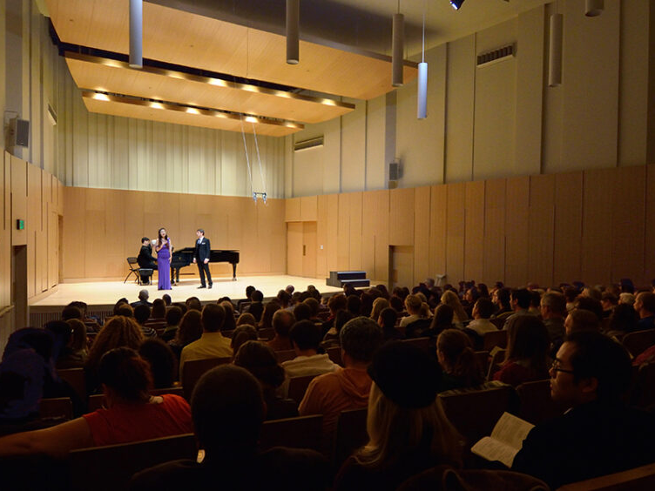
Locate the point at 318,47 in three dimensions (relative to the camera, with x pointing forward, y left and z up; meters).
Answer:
(9.31, 0.18, 3.82)

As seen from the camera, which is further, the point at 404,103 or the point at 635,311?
the point at 404,103

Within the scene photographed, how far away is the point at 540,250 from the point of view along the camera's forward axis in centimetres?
1004

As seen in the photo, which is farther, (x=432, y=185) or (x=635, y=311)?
(x=432, y=185)

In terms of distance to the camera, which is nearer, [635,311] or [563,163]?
[635,311]

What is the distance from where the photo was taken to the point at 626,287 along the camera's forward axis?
6.56 meters

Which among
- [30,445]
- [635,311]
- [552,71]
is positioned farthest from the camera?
[552,71]

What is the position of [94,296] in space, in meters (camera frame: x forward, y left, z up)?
(10.13, 4.87, -1.06)

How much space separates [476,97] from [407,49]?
2.55 m

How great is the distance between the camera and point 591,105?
9309 millimetres

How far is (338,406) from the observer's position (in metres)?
2.20

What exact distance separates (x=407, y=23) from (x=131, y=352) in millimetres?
11012

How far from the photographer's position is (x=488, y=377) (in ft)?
9.93

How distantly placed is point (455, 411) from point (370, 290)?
415cm

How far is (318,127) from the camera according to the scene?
1647 cm

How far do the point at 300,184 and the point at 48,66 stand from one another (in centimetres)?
836

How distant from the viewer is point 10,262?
24.2 feet

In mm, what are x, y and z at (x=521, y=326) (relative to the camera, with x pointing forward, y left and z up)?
(2592, -1041, -438)

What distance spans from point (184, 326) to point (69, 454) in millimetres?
2337

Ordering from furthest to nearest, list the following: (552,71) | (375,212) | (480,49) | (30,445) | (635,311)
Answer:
(375,212), (480,49), (552,71), (635,311), (30,445)

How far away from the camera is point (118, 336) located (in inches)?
116

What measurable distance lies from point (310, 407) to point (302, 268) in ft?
48.0

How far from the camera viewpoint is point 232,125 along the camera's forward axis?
591 inches
